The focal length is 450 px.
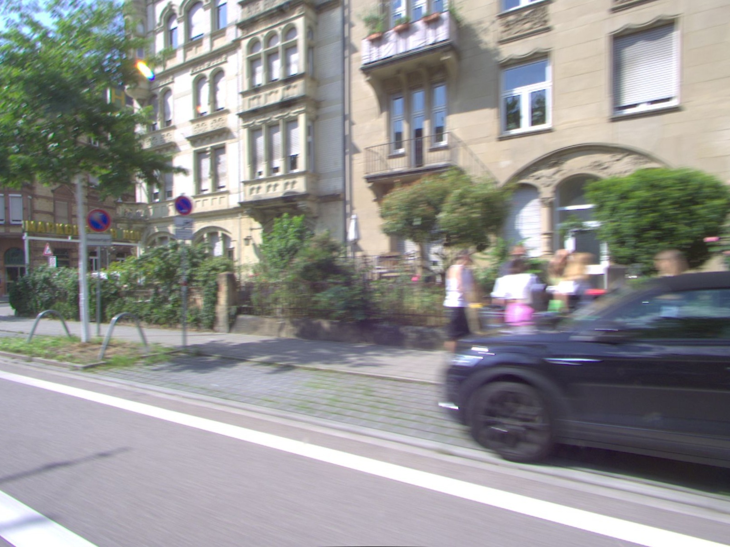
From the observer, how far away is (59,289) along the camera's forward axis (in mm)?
17229

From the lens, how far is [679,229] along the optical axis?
8201 mm

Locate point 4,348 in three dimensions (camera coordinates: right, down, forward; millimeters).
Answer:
(-7827, 1578, 9808)

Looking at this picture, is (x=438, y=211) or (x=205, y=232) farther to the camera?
(x=205, y=232)

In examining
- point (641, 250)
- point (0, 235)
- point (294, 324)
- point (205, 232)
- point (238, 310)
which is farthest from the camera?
point (0, 235)

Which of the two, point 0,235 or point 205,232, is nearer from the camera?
point 205,232

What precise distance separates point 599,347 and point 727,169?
35.6ft

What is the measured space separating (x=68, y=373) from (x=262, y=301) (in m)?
4.85

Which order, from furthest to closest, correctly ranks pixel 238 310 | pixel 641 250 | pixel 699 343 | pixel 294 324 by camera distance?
pixel 238 310, pixel 294 324, pixel 641 250, pixel 699 343

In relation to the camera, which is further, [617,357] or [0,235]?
[0,235]

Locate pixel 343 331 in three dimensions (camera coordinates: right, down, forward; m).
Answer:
(-0.47, 1.26, 10.02)

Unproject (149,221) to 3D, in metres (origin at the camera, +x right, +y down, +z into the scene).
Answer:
(-11.31, -2.63, 23.77)

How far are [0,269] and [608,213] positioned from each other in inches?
1671

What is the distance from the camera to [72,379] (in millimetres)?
7140

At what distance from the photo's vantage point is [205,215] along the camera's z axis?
21460mm

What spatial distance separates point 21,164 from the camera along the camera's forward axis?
8020 mm

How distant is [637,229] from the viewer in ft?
28.2

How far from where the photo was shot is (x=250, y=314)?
1218 cm

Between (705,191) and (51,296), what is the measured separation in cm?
2103

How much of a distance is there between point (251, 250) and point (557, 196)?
1261 cm

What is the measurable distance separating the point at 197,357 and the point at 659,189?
30.9 feet

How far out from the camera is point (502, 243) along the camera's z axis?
1346cm

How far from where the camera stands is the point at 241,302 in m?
12.0
